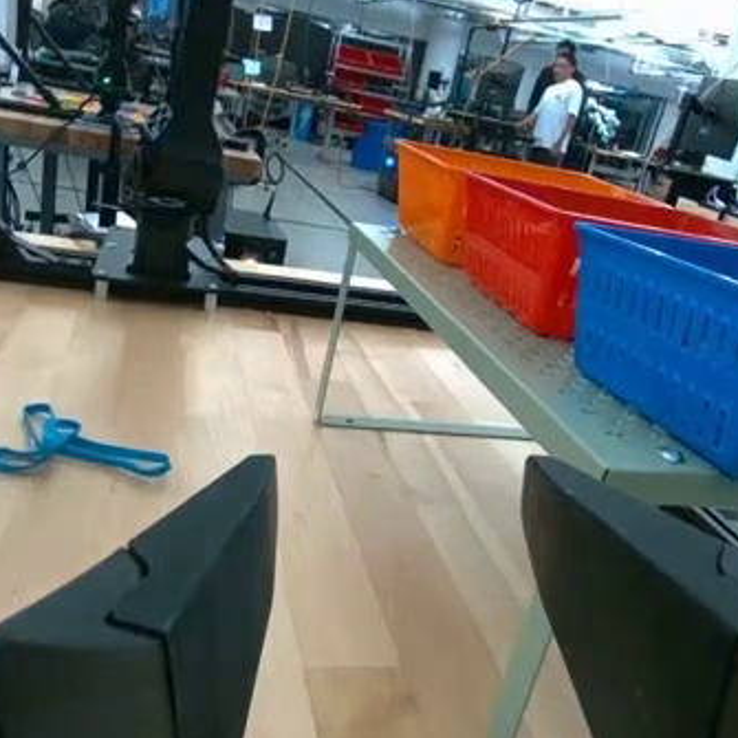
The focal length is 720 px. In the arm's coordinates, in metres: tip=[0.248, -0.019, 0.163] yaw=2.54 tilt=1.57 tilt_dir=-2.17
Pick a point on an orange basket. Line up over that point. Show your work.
Orange basket: at (437, 168)
Going straight down, the gripper lands: below the image
Gap right in the image ≈ 0.042 m
Gap up in the image ≈ 0.342 m
Image right, in the arm's axes = (cos(yaw), sin(yaw)) = (cos(2.54), sin(2.54)) = (-0.824, 0.566)
Image up, in the arm's axes = (-sin(yaw), cos(yaw)) = (-0.566, -0.824)
Move = gap right × image right + gap up × image up = 0.042 × (-0.824, 0.566) + 0.342 × (-0.566, -0.824) = (-0.228, -0.258) m
Target = tip + move = (0.248, -0.019) + (-0.228, -0.258) = (0.020, -0.277) m
Length of the move = √((-0.228)² + (-0.258)²) = 0.344 m
Lined up to begin with (within 0.02 m)? 0.344 ≥ 0.02, so no
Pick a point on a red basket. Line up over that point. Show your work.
Red basket: at (525, 214)
Going straight down, the gripper lands: below the image
Gap right in the image ≈ 0.072 m
Gap up in the image ≈ 0.240 m
Image right, in the arm's axes = (cos(yaw), sin(yaw)) = (cos(2.54), sin(2.54)) = (-0.824, 0.566)
Image up, in the arm's axes = (-sin(yaw), cos(yaw)) = (-0.566, -0.824)
Move = gap right × image right + gap up × image up = 0.072 × (-0.824, 0.566) + 0.240 × (-0.566, -0.824) = (-0.195, -0.157) m
Target = tip + move = (0.248, -0.019) + (-0.195, -0.157) = (0.053, -0.176) m
Length of the move = √((-0.195)² + (-0.157)²) = 0.250 m
Lined up to begin with (within 0.02 m)? 0.250 ≥ 0.02, so no
